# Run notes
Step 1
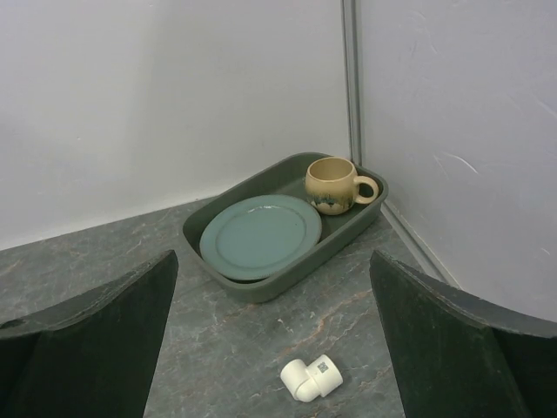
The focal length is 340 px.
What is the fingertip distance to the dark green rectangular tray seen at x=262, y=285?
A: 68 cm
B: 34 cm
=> B
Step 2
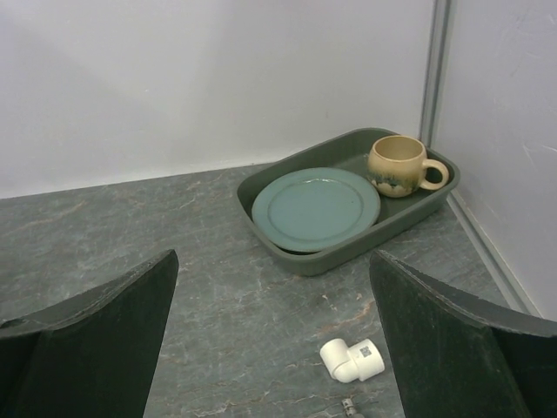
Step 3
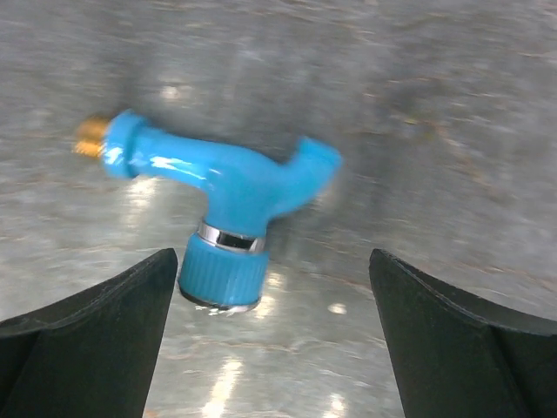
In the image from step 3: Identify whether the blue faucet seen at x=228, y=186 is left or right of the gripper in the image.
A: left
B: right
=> A
